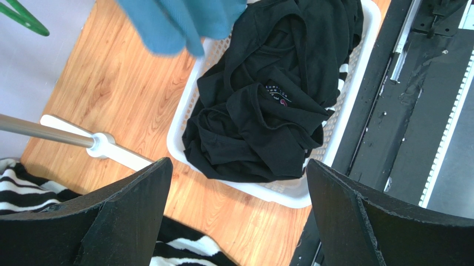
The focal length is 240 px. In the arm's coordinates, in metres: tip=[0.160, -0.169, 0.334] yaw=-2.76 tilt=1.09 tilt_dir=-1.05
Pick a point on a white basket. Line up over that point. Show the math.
White basket: at (287, 192)
Spot straight below the gripper: (276, 175)
Gap right in the picture ~ 0.014 m
Gap up in the picture ~ -0.025 m
Picture right, in the arm's axes = (cos(yaw), sin(yaw)) = (cos(-2.76), sin(-2.76)) = (-0.928, -0.372)
Picture up, in the arm's axes = (-sin(yaw), cos(yaw)) = (0.372, -0.928)
Move = gap right * picture right + gap up * picture up = 0.014 * (-0.928, -0.372) + (-0.025) * (0.372, -0.928) = (-0.022, 0.018) m
Target = tip + move = (0.160, -0.169) + (-0.022, 0.018) = (0.138, -0.151) m
Distance to move = sqrt((-0.022)**2 + 0.018**2) = 0.028 m
Lined up before moving (within 0.02 m)? 0.028 >= 0.02, so no
